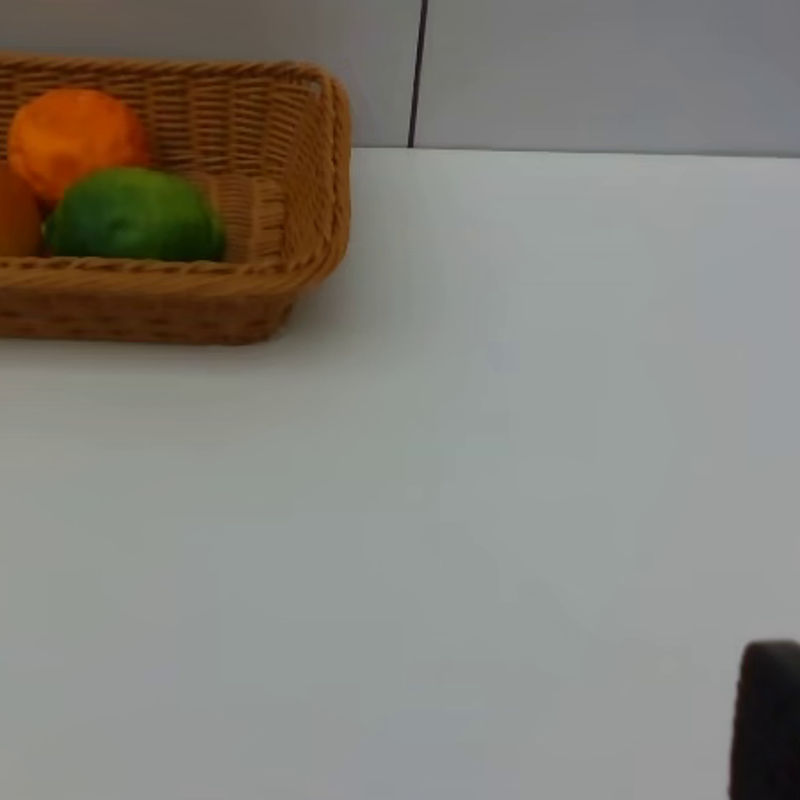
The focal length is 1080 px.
If a hand at the photo's centre retreats from the fruit seen at (120, 212), does it go right or left?
A) right
B) left
A
Measuring sideways from the tan basket seen at (259, 132), which edge of the frame, right or left, could a ruler reach only in the longest distance?
A) left
B) right
B
Going by the picture, should the tan basket seen at (259, 132) be shifted left or right to make it less off-centre?
A) left
B) right
B
